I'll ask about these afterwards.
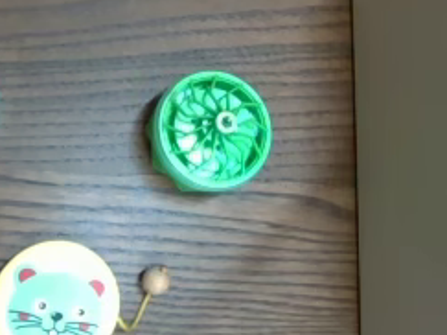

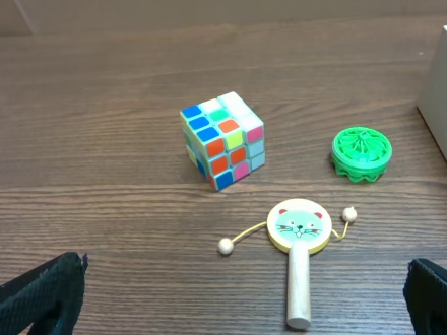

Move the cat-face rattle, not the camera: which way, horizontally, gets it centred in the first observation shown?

Right.

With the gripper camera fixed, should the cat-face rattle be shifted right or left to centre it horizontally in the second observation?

Left.

